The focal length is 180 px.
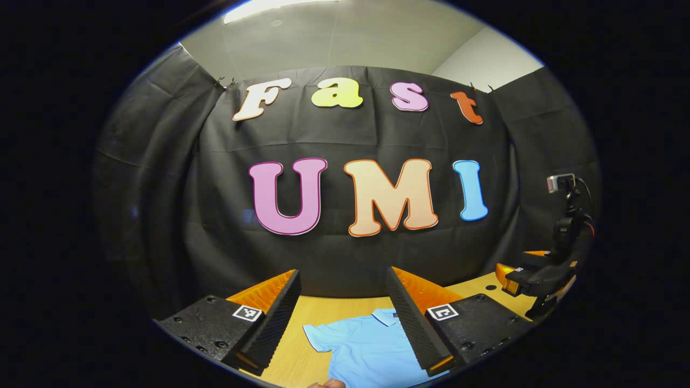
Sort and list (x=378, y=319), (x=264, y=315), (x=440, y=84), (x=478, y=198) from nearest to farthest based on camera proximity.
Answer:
(x=264, y=315) < (x=378, y=319) < (x=478, y=198) < (x=440, y=84)

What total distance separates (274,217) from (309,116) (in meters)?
0.500

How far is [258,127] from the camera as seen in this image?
671 millimetres

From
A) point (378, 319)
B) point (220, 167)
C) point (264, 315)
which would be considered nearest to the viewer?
point (264, 315)

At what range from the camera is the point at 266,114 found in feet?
2.255

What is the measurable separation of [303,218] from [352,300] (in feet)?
1.349

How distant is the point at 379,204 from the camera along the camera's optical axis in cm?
57.2

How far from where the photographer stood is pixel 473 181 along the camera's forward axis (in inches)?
22.10

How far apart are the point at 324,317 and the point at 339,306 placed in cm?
8.9

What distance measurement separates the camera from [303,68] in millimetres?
756

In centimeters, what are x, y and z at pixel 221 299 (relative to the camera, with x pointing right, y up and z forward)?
(-7.2, -6.9, 6.3)

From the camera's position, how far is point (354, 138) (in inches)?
24.94

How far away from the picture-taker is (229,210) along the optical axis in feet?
1.925

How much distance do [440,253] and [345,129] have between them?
667mm

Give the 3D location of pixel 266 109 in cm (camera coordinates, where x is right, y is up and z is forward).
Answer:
(-39.5, 50.1, 69.7)

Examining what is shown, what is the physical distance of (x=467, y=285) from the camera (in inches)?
19.20

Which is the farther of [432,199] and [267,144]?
[267,144]

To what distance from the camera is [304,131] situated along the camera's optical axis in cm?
64.8

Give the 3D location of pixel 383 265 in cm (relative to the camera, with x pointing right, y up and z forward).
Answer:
(13.9, -27.9, 56.2)

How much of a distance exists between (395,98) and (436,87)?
0.322 metres

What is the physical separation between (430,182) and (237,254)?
2.703ft

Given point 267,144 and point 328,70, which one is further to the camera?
point 328,70

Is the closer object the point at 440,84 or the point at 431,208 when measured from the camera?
the point at 431,208
